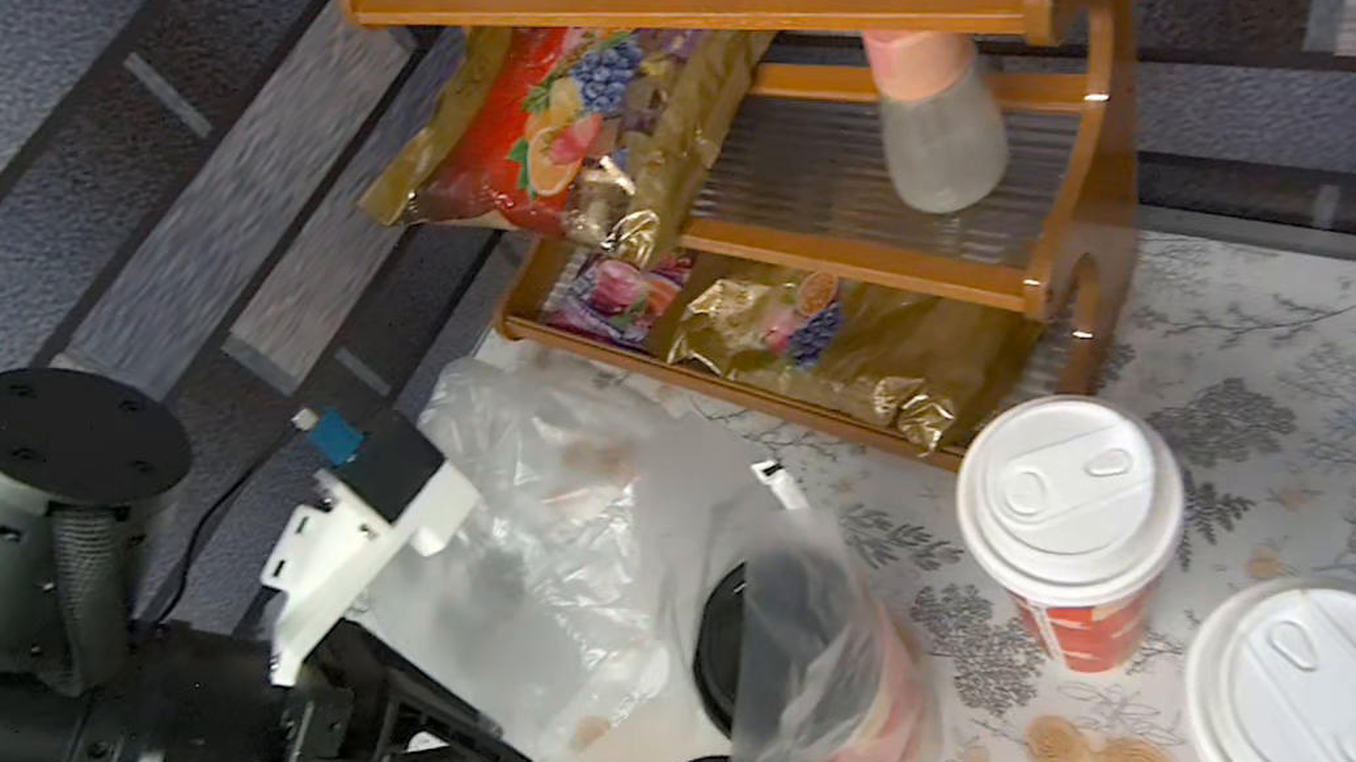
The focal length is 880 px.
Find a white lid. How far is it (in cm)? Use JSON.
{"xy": [1072, 479], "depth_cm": 37.3}
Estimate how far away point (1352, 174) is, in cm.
54.2
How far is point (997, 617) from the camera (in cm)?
53.2
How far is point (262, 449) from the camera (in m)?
0.763
